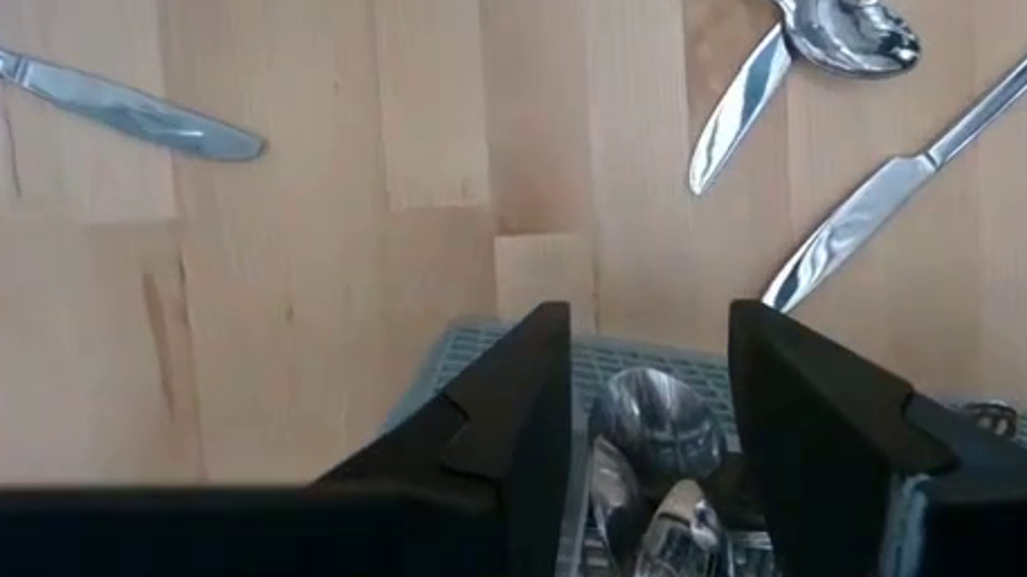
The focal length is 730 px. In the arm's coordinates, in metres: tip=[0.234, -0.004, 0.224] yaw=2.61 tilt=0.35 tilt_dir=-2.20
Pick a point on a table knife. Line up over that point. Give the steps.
Table knife: pixel (138, 113)
Where the gripper would land: (587, 249)
Offset right in the image ≈ -0.199 m
Offset up in the image ≈ 0.060 m
Image right, in the arm's axes = (cos(yaw), sin(yaw)) = (cos(2.61), sin(2.61)) = (-0.862, 0.507)
Image up, in the arm's axes = (-sin(yaw), cos(yaw)) = (-0.507, -0.862)
Move = offset right × image right + offset up × image up = -0.199 × (-0.862, 0.507) + 0.060 × (-0.507, -0.862) = (0.141, -0.153) m
New position = tip + move = (0.234, -0.004) + (0.141, -0.153) = (0.375, -0.157) m
Length of the move = √(0.141² + (-0.153)²) = 0.208 m
Lined up already (within 0.02 m)? 0.208 ≥ 0.02, so no
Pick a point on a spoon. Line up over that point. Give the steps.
Spoon: pixel (846, 32)
Where the gripper would land: (587, 249)
Offset right in the image ≈ 0.112 m
Offset up in the image ≈ 0.096 m
Image right, in the arm's axes = (cos(yaw), sin(yaw)) = (cos(2.61), sin(2.61)) = (-0.862, 0.507)
Image up, in the arm's axes = (-sin(yaw), cos(yaw)) = (-0.507, -0.862)
Move = offset right × image right + offset up × image up = 0.112 × (-0.862, 0.507) + 0.096 × (-0.507, -0.862) = (-0.145, -0.026) m
New position = tip + move = (0.234, -0.004) + (-0.145, -0.026) = (0.089, -0.030) m
Length of the move = √((-0.145)² + (-0.026)²) = 0.147 m
Lined up already (within 0.02 m)? 0.147 ≥ 0.02, so no
